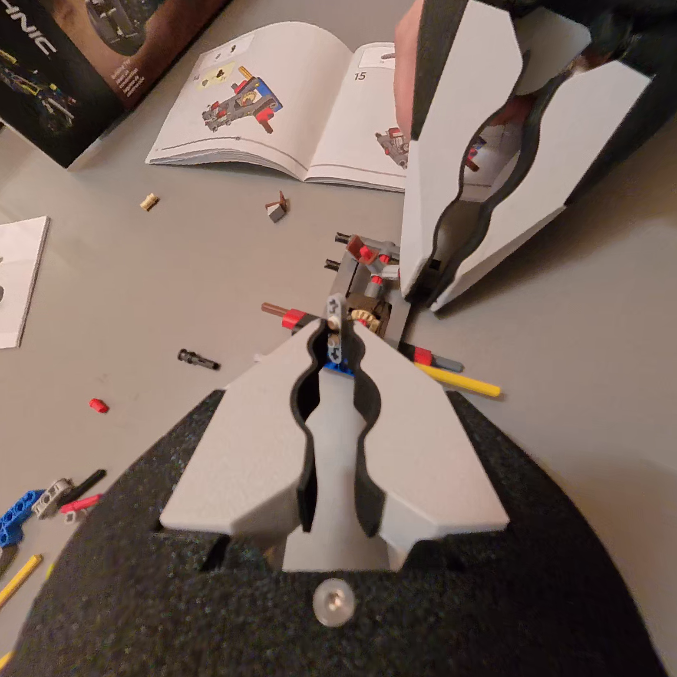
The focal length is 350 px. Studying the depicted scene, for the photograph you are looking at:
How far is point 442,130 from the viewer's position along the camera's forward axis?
0.439 feet

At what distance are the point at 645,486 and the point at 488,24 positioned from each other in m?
0.178

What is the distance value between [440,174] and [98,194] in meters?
0.257

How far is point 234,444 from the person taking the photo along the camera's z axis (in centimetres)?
7.9

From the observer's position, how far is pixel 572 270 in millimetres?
173

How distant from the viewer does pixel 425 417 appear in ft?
0.286

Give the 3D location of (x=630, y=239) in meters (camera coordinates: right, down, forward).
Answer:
(0.139, -0.046, 0.172)

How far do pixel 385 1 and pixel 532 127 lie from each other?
20.6 cm

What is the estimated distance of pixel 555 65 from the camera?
5.62 inches

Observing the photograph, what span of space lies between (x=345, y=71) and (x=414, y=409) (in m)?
0.256

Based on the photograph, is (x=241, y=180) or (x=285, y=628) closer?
(x=285, y=628)

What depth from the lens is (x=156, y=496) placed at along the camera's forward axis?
0.066 meters

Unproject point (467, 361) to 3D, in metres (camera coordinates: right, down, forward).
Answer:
(0.062, 0.012, 0.170)

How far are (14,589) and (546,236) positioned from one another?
33.8 cm

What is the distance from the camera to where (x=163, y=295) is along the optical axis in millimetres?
225

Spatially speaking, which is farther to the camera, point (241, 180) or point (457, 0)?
point (241, 180)

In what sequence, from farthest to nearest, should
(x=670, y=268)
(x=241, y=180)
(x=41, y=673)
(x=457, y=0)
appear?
(x=241, y=180), (x=670, y=268), (x=457, y=0), (x=41, y=673)

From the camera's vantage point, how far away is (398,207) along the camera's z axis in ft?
0.680

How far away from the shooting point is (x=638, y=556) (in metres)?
0.130

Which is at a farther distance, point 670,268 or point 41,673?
point 670,268

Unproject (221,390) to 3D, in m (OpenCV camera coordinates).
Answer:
(-0.033, 0.015, 0.096)

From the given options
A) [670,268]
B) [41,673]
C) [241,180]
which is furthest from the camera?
[241,180]

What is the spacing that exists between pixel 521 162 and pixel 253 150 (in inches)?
5.96
